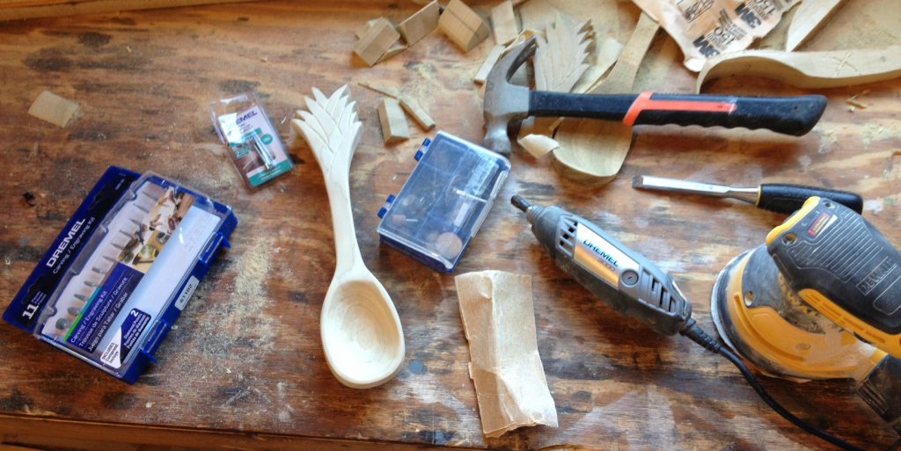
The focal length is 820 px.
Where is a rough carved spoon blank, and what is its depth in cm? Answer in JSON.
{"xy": [351, 283], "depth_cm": 74.4}
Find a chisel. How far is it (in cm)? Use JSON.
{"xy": [754, 195], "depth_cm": 75.0}
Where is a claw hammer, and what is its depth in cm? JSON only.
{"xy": [636, 105], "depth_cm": 77.6}
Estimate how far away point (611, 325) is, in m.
0.74
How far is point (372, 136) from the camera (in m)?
0.82
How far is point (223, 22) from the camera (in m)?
0.89
